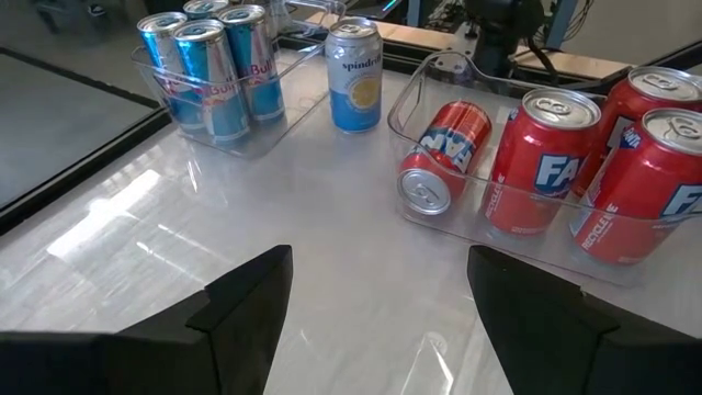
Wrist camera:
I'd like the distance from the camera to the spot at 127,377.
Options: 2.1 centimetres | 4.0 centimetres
4.0 centimetres
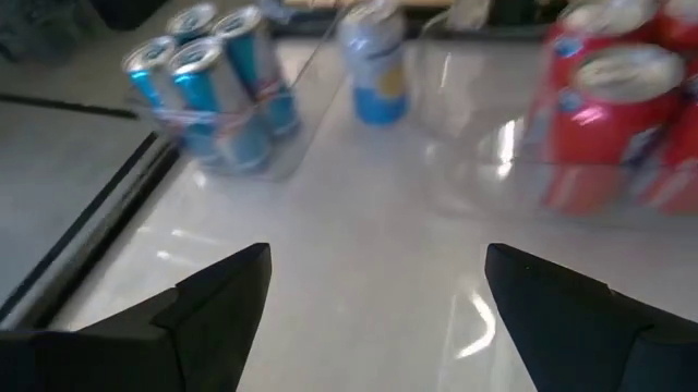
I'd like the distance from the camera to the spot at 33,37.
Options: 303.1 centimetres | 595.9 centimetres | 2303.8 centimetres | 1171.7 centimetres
303.1 centimetres
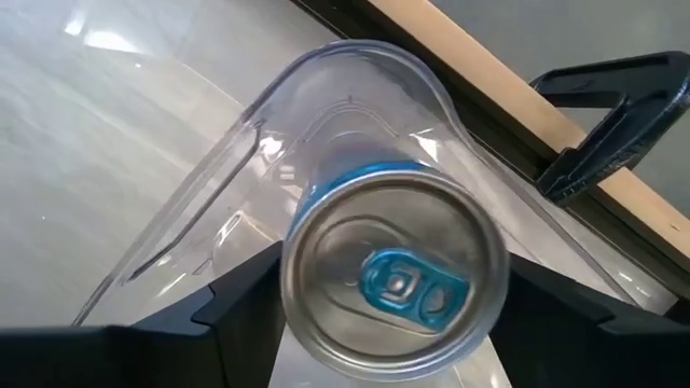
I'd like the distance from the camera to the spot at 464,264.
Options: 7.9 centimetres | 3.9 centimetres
7.9 centimetres
